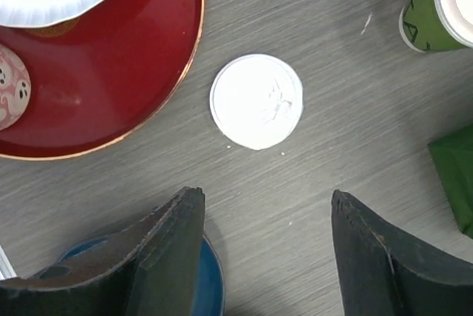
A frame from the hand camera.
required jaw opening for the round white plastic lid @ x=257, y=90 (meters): 0.088
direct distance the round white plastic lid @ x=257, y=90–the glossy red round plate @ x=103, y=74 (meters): 0.150
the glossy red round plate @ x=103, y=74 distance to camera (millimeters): 380
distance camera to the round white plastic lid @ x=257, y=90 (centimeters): 37.2
